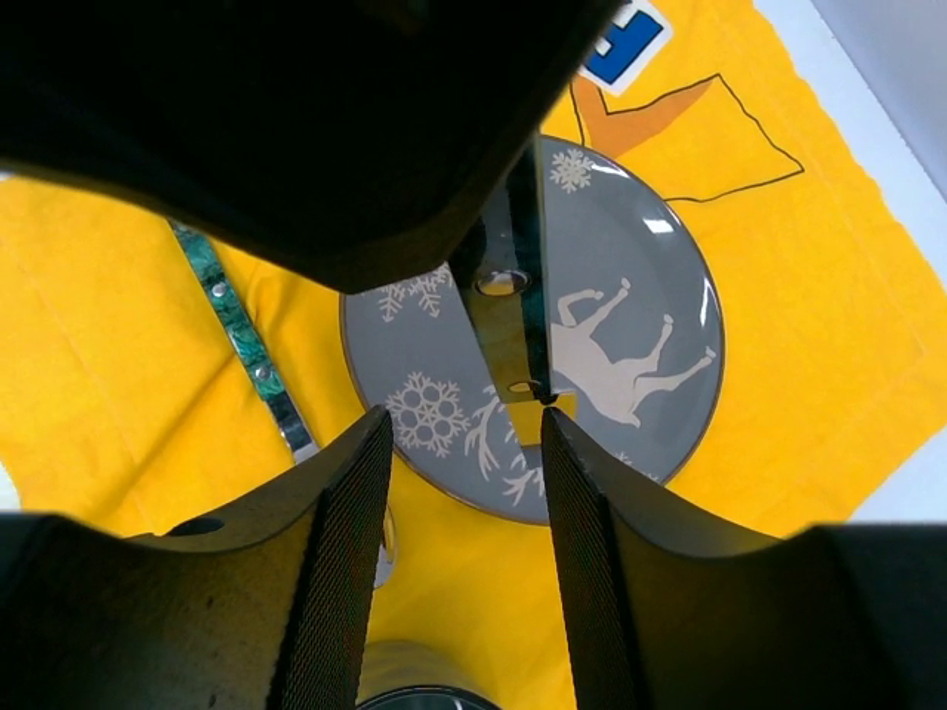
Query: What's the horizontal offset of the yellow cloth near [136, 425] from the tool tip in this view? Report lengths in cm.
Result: left: 14.6
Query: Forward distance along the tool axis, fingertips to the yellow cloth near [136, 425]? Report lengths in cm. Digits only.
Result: 5.6
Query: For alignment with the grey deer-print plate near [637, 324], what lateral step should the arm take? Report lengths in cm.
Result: right: 9.4
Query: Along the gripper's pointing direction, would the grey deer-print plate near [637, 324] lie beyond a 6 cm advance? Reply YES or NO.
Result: YES
